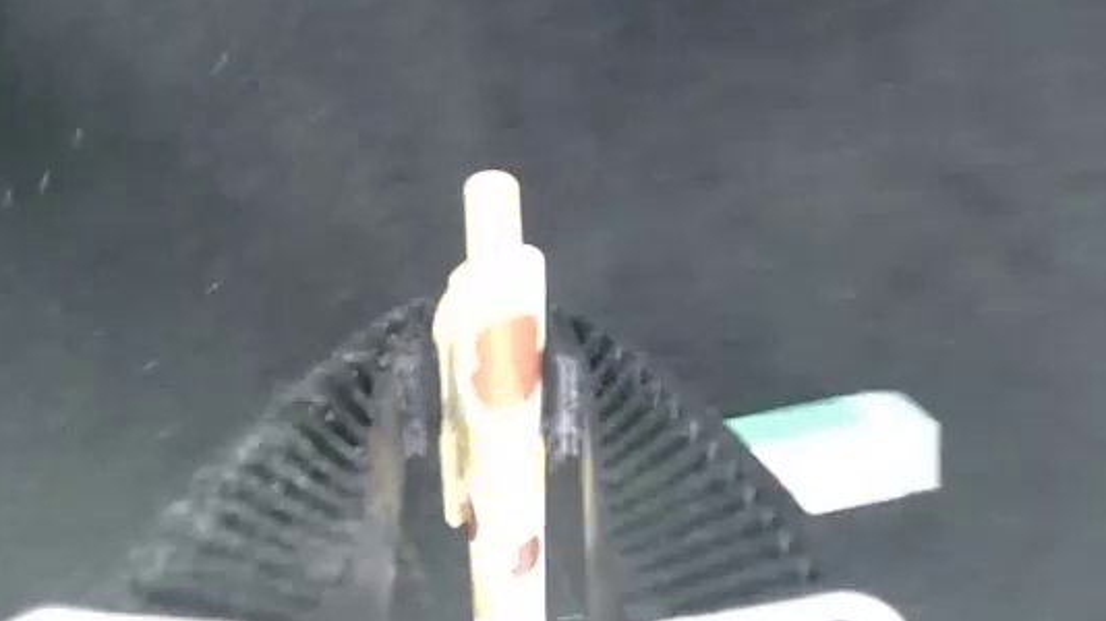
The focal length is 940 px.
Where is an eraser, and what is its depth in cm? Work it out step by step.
Location: (858, 450)
Edges: (829, 400), (850, 508)
Size in pixels = √((850 - 829)² + (508 - 400)²) = 110 px
True size ≈ 2.4 cm
Depth = focal length · true size / size in pixels = 940 · 2.4 / 110 = 20.5 cm
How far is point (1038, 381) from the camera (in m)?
0.212
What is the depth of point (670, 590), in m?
0.086
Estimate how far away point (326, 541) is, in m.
0.092
